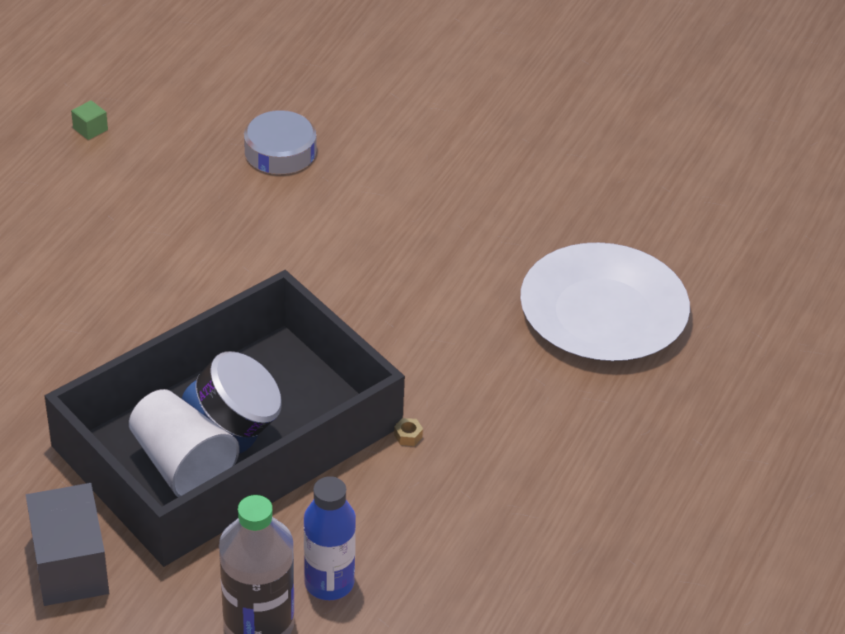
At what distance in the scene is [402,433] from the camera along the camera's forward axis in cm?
205.2

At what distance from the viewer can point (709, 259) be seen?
7.480 feet

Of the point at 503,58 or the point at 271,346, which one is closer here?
the point at 271,346

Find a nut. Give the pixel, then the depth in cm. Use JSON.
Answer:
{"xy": [408, 427], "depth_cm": 207.0}

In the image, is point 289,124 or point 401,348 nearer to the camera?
point 401,348

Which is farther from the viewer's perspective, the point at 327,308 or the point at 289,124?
the point at 289,124

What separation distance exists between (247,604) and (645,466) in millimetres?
464

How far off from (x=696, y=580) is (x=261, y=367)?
0.480 meters

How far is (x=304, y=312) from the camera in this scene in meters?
2.122

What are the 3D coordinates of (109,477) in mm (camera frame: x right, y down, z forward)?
(-304, 156, 1944)

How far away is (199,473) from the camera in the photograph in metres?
2.009

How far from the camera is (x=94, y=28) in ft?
8.363

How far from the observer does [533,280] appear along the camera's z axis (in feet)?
7.275

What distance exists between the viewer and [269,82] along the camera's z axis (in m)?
2.482

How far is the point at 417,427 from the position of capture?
2060 millimetres

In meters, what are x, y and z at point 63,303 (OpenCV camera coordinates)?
(-0.392, -0.015, 2.190)

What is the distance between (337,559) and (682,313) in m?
0.533

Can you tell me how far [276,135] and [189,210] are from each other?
0.461ft

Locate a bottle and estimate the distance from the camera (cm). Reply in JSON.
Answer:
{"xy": [257, 571], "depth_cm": 178.9}
